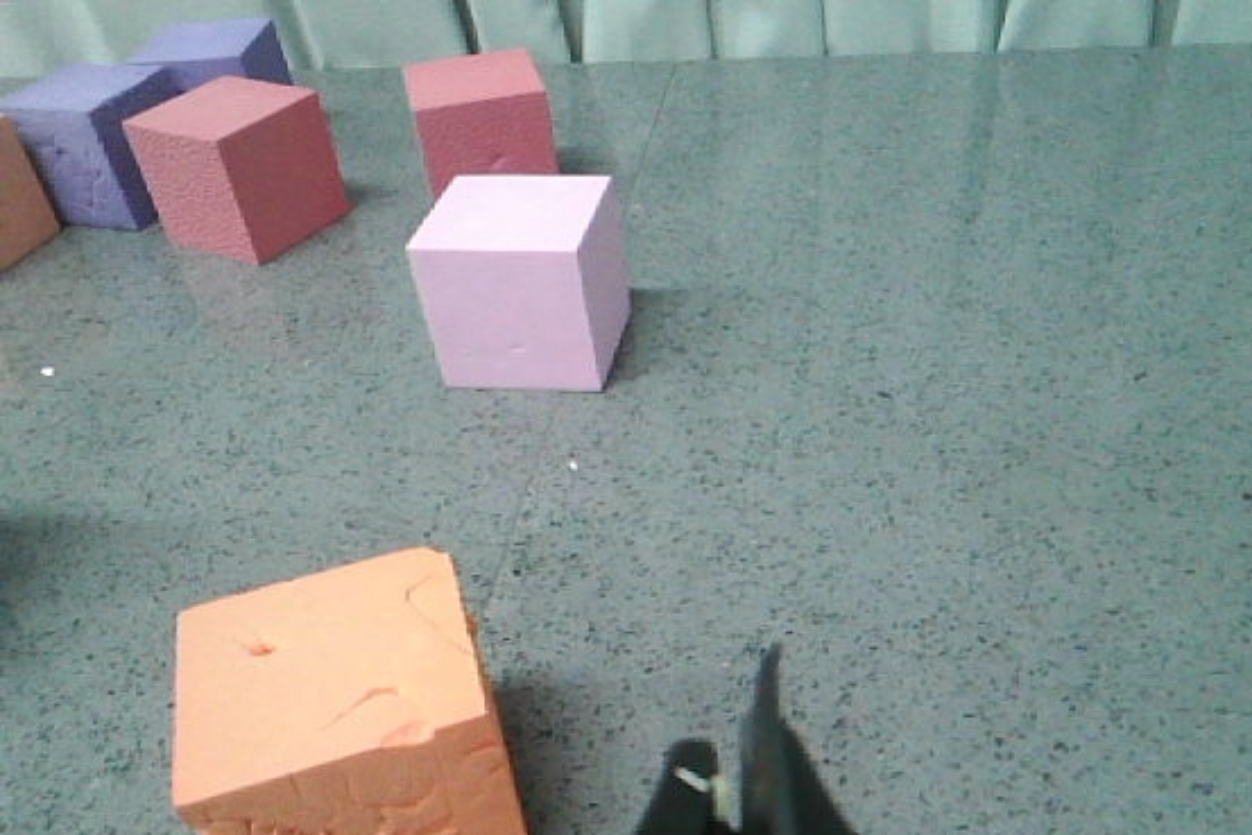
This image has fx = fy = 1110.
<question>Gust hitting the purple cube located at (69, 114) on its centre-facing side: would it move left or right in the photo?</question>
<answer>left</answer>
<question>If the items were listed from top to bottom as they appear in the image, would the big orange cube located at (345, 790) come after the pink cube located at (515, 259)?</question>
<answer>yes</answer>
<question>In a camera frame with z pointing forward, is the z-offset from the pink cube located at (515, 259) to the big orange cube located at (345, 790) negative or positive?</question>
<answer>negative</answer>
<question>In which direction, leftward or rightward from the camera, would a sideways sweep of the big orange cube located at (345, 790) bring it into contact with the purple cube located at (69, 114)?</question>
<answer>leftward</answer>
